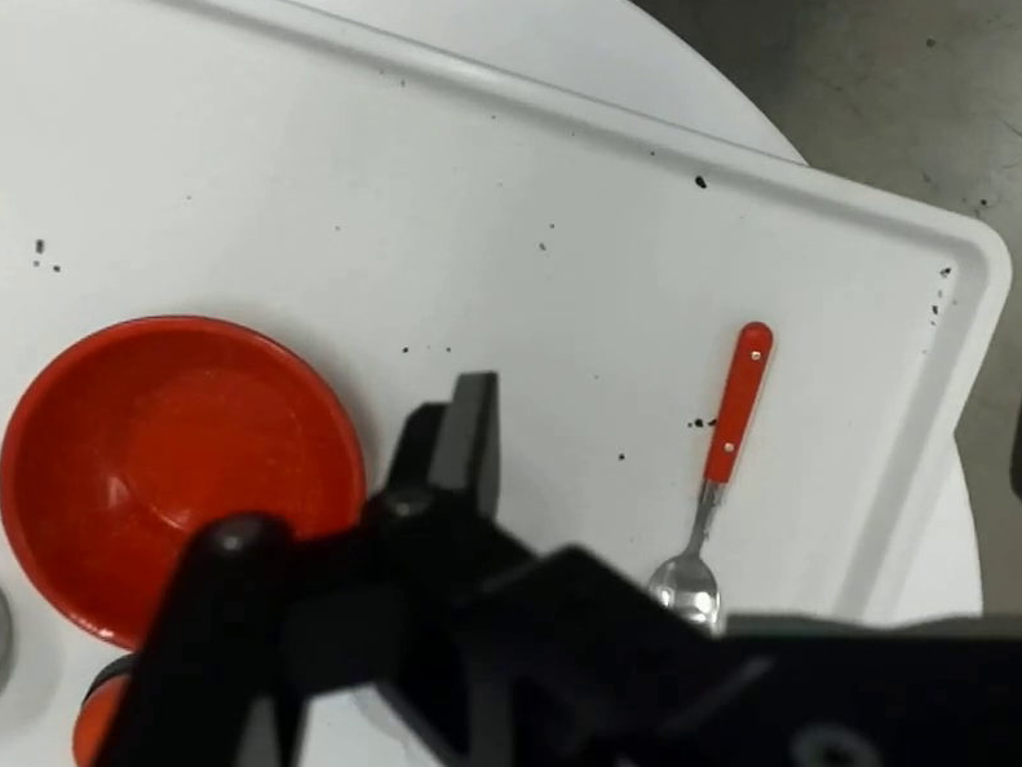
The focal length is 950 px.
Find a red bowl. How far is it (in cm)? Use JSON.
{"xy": [181, 426], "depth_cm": 48.3}
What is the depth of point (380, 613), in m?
0.113
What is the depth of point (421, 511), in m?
0.114
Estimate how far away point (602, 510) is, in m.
0.506
